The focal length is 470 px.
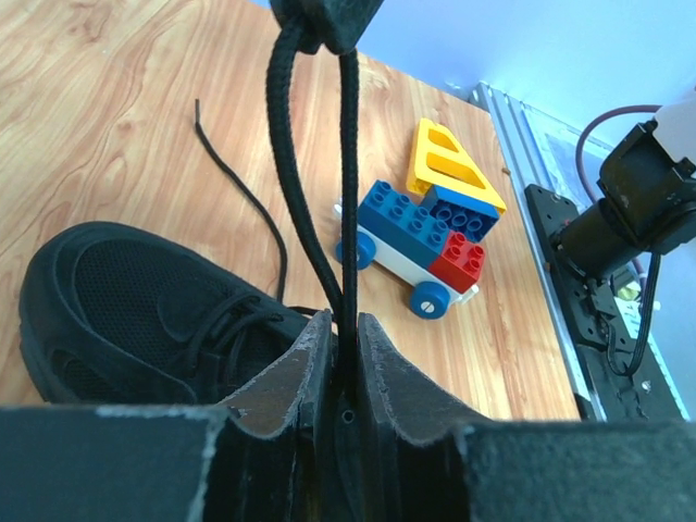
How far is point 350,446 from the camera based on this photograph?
6.35 inches

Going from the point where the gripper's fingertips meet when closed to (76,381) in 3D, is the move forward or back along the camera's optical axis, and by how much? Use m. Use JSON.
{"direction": "forward", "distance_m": 0.034}

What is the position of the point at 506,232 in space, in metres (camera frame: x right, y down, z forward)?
(0.154, -0.028, 0.459)

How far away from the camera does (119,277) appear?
0.189 m

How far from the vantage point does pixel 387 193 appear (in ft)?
1.076

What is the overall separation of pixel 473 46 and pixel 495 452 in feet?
2.220

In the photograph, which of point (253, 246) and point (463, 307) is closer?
point (253, 246)

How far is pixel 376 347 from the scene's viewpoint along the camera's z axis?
0.358 ft

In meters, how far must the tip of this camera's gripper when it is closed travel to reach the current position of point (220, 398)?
0.058

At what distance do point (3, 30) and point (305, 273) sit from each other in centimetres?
27.2

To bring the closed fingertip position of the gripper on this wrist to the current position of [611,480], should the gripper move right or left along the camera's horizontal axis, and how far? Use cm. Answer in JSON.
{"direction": "right", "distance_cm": 1.9}

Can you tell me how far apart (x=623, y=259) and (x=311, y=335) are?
403mm

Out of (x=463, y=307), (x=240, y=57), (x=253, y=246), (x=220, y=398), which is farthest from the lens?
(x=240, y=57)

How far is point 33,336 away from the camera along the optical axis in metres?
0.189

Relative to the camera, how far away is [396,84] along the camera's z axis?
54.2 centimetres

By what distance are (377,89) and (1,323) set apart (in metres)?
0.414

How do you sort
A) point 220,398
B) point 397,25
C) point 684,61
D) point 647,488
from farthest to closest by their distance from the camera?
1. point 684,61
2. point 397,25
3. point 220,398
4. point 647,488

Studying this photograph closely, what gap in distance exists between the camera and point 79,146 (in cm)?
29.9

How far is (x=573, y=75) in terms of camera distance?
25.84 inches

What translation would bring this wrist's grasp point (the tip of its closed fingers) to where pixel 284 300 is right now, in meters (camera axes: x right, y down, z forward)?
(-0.039, 0.006, 0.149)

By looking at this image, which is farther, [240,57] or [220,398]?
[240,57]

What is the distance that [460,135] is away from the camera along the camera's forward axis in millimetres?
535

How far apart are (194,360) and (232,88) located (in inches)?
11.71

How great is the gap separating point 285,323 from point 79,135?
21.3 cm

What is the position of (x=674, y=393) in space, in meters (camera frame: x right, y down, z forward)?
(0.297, 0.120, 0.421)

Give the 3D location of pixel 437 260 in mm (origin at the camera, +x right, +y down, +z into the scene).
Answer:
(61, 0, 320)

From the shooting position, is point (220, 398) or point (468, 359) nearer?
point (220, 398)
